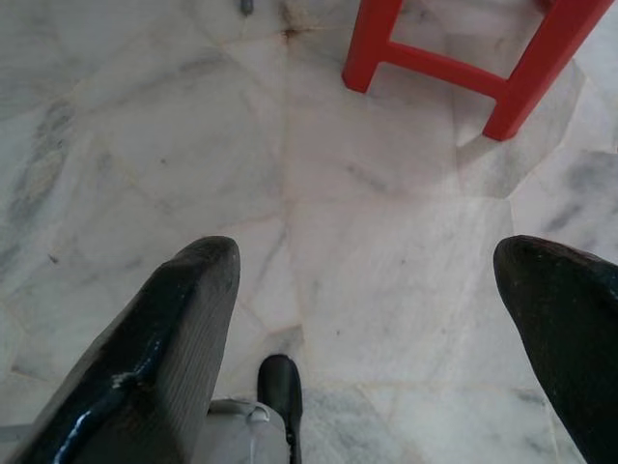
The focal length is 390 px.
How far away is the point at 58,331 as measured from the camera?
699 millimetres

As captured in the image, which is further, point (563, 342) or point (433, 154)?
point (433, 154)

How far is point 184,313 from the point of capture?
6.4cm

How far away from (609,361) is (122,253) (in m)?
0.767

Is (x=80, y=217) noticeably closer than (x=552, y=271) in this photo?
No

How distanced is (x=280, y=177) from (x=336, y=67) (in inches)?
10.95

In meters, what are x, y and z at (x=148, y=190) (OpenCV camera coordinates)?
(-0.306, -0.069, 0.760)

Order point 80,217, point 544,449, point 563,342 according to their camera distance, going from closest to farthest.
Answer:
point 563,342
point 544,449
point 80,217

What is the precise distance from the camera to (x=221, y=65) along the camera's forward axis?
2.754ft

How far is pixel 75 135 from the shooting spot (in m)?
0.811

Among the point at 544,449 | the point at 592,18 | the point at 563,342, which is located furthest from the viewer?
the point at 544,449

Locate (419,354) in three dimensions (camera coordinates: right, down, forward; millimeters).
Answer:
(192, 217, 666)

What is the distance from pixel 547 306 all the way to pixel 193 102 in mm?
841

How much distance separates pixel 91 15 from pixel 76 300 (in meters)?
0.624

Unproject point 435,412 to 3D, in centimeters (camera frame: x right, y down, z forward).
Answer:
(21.4, 30.6, 64.4)

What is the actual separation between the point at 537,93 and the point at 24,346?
3.198 ft

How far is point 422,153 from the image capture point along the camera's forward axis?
762 mm

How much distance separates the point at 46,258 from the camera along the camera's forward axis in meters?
0.730

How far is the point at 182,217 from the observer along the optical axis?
2.416ft

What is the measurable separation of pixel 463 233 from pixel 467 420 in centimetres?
31.5

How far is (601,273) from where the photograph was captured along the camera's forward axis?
0.070 meters

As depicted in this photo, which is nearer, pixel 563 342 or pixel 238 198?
pixel 563 342

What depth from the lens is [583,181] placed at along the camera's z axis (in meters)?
0.740
